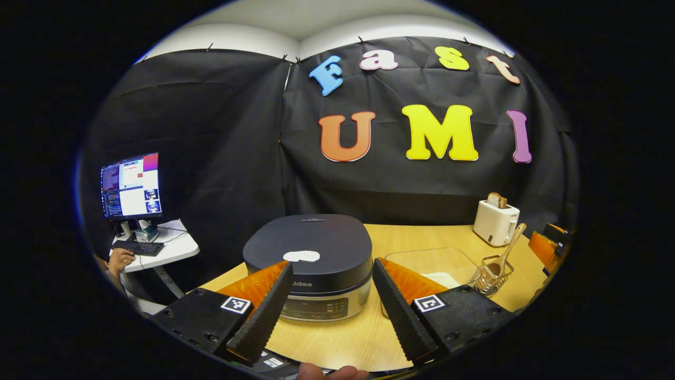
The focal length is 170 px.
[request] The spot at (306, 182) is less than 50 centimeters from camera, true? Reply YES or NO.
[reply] NO
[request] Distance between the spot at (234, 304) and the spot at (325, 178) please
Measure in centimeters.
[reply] 79.3 centimeters
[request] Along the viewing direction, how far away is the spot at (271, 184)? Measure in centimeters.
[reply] 96.5 centimeters
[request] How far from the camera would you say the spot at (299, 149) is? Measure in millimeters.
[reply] 894 millimeters
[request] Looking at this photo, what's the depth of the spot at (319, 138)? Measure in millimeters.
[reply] 856 millimeters
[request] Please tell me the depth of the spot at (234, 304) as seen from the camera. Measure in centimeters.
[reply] 6.0 centimeters
